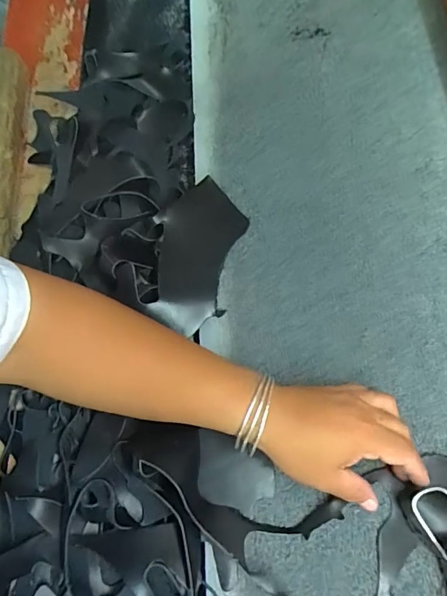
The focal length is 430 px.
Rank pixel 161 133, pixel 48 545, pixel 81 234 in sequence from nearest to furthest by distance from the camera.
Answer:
1. pixel 48 545
2. pixel 81 234
3. pixel 161 133

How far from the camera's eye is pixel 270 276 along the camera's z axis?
0.434 m

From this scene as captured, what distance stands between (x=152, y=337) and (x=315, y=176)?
10.31 inches

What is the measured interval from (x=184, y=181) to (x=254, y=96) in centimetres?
12.9

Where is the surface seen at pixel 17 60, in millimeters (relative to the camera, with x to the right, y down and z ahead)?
(-220, -254, 463)

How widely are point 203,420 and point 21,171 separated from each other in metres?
0.329

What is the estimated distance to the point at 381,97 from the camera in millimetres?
513

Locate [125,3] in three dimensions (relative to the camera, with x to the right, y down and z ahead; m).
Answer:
(-0.124, -0.373, 0.549)

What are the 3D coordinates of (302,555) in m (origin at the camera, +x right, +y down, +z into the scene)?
(0.064, 0.210, 0.353)

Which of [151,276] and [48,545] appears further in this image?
[151,276]

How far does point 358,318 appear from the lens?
422 millimetres

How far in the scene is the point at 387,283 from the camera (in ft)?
1.426

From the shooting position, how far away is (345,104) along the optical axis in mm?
504

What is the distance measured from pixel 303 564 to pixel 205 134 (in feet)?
1.394

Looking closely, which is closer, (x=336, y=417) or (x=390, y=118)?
(x=336, y=417)

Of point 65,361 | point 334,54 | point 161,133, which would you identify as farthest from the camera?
point 334,54

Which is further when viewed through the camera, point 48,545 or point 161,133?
point 161,133

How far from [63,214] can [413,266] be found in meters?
0.356

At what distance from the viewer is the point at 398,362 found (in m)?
0.408

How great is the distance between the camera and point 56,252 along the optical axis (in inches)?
16.61

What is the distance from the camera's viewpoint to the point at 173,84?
0.515 meters

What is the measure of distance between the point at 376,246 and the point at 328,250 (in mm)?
50

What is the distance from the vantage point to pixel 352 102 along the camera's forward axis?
0.503 metres
